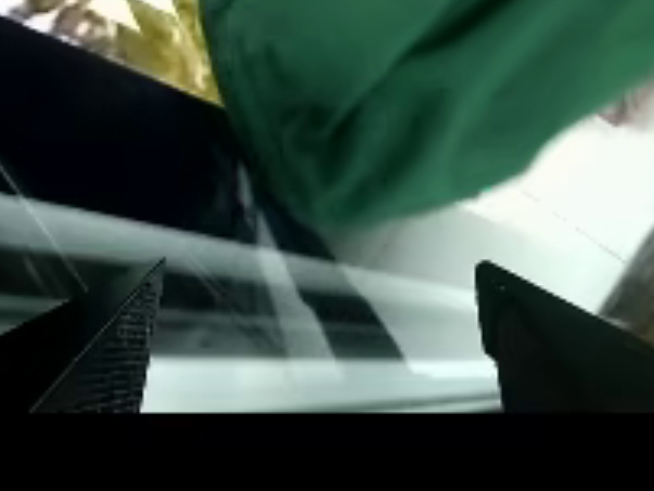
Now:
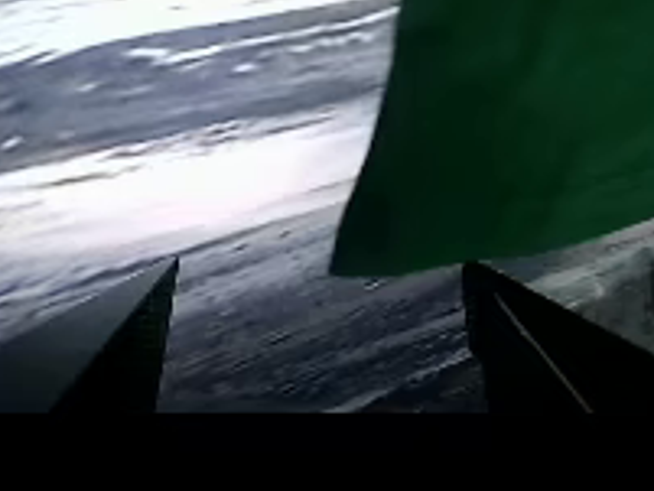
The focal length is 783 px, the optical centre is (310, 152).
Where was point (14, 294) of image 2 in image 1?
out of view
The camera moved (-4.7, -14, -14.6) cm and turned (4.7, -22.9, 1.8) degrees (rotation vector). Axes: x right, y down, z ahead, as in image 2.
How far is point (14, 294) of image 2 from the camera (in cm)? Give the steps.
Match in image 1: out of view, so can't triangulate
Depth ≈ 19.8 cm
